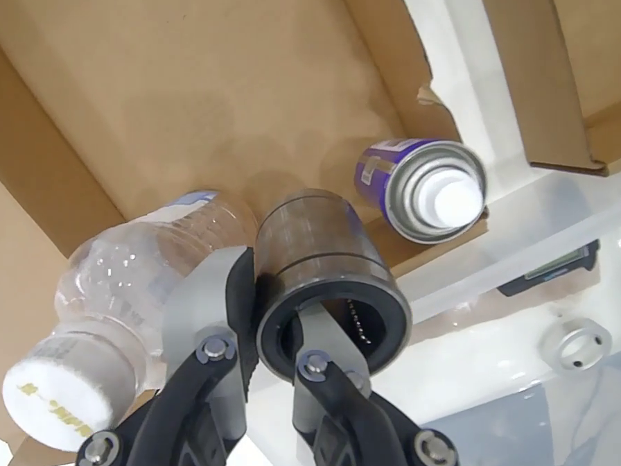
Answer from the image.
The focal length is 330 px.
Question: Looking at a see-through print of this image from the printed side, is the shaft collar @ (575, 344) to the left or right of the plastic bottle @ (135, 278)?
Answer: right

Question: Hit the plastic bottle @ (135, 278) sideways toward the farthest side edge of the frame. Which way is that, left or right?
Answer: right

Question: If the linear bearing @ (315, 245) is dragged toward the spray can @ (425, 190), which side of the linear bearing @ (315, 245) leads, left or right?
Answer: right

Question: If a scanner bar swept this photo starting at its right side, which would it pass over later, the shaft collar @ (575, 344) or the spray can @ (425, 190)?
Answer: the spray can

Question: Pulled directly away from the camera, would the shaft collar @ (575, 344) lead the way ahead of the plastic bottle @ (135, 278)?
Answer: yes

